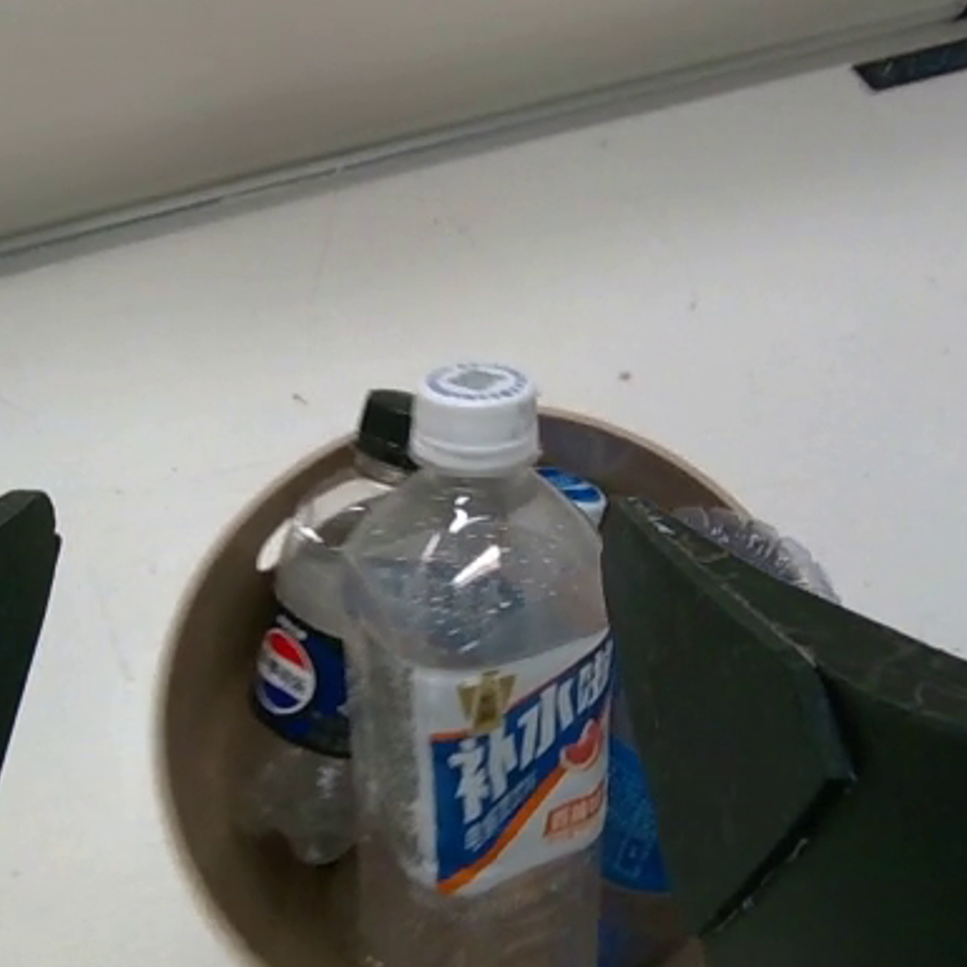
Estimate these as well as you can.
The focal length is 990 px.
Tell me which way, left or right, the TCP should go for the bottle @ <480, 641>.
right
Lateral offset, tool tip to the dark label @ <302, 686>? Use cm. Digits only. Use signs: + is right.
-1.2
With 0.97 centimeters more along my pointing direction, would I still be short of the bottle @ <480, 641>? Yes or no?
yes
find the forward offset of the dark label @ <302, 686> from the fingertips along the tool axis
Use cm. Digits only.
4.5
